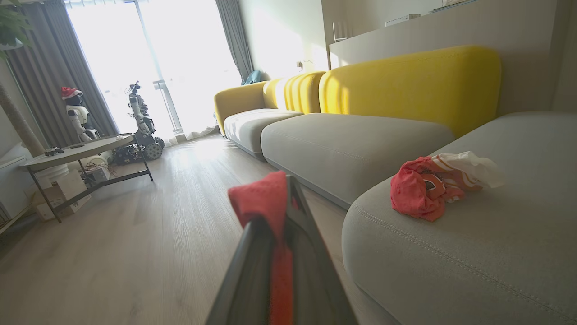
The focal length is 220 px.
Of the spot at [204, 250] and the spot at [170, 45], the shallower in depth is the spot at [204, 250].
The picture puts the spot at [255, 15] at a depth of 11 feet.
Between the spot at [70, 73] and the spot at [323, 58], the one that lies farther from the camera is the spot at [70, 73].
